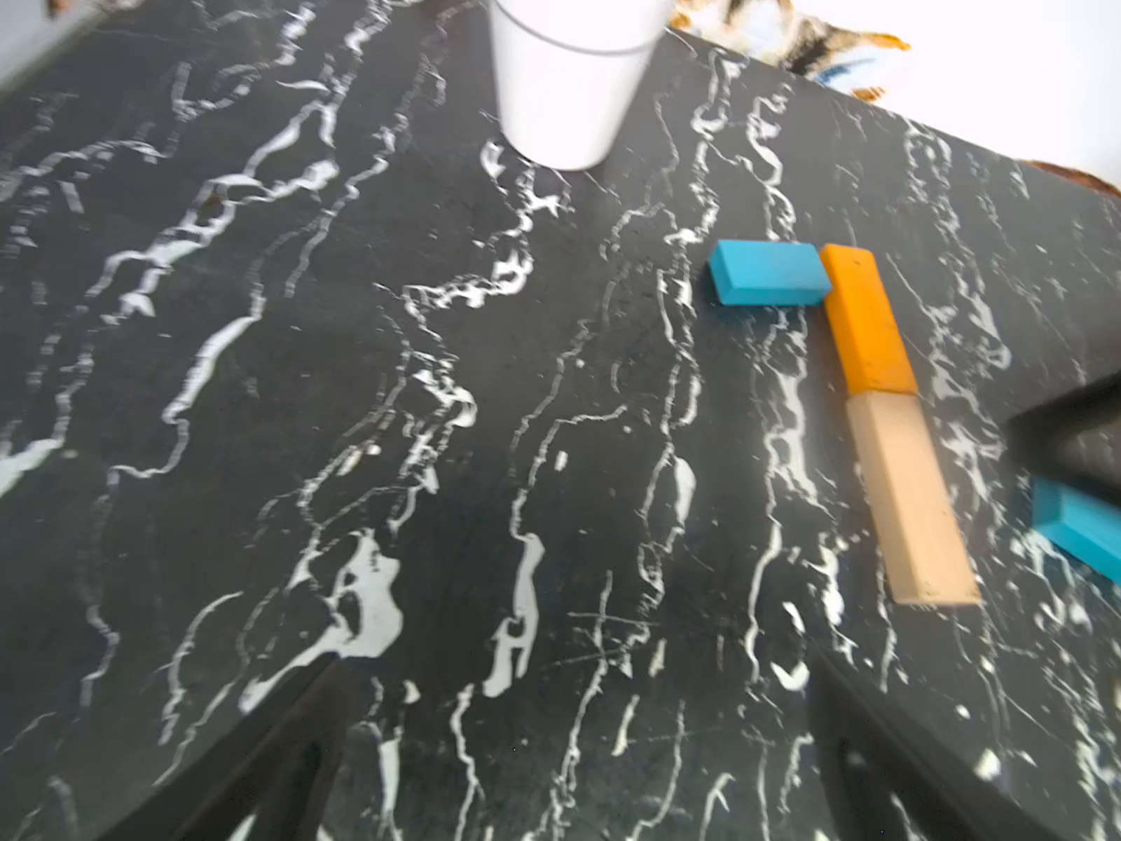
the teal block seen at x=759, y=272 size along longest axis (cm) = 6.4
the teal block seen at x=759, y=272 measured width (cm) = 3.4
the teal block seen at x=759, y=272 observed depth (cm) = 24.7
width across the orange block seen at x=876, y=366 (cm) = 3.3
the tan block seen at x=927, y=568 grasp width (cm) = 3.5
